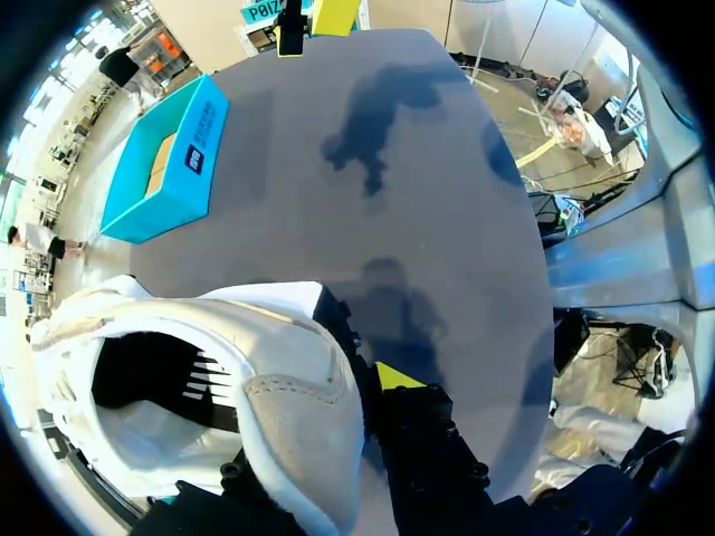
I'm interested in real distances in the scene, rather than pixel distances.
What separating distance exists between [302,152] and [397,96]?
251 mm

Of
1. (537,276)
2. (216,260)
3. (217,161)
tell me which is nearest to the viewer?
(537,276)

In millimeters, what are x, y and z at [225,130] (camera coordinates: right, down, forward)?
(-330, -364, 450)

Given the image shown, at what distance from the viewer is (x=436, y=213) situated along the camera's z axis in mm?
366

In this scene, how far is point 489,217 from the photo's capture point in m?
0.356

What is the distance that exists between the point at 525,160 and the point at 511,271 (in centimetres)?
137.9

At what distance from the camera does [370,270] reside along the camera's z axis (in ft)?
1.196

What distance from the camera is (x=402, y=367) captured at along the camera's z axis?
339 millimetres

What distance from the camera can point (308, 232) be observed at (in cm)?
38.4

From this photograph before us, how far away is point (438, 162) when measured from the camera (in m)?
0.378

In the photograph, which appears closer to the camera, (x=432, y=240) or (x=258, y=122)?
(x=432, y=240)

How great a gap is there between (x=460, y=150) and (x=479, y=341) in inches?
13.74

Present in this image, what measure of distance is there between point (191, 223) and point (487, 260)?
0.586 metres

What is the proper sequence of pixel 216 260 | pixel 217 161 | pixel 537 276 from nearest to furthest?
pixel 537 276 < pixel 216 260 < pixel 217 161

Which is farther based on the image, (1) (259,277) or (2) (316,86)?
(2) (316,86)

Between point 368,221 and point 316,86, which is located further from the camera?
point 316,86

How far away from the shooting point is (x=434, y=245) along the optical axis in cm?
36.0

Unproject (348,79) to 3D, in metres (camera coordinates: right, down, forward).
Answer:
(-0.018, -0.473, 0.432)

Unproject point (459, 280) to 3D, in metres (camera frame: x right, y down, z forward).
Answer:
(0.164, 0.011, 0.348)

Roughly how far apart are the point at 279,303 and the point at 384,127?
0.424m

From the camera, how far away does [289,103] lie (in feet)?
1.436

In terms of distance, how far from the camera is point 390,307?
354 mm

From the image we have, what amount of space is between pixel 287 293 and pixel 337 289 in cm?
24.0
